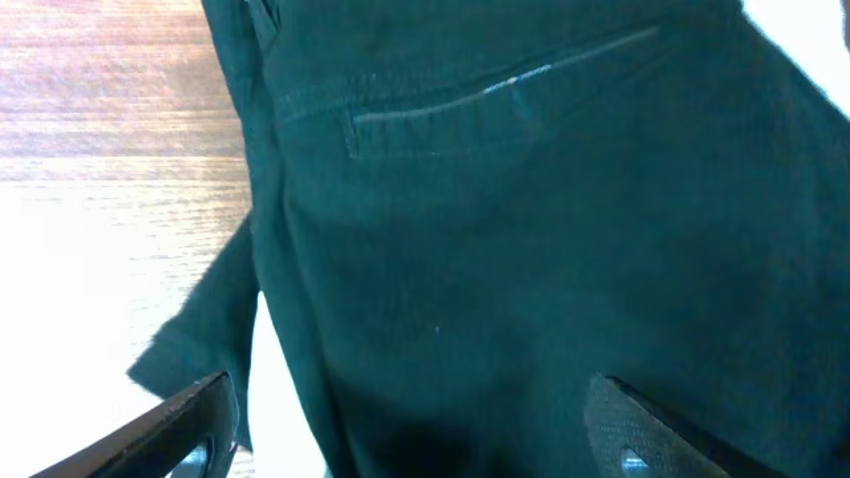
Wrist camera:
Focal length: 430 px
Does the TCP fall short of the dark green garment @ 533,252 after 10 centimetres along its heading? Answer yes or no. No
Where does the dark green garment @ 533,252 sit, left or right, with respect to the gripper? Reply in plain English. I'd say right.
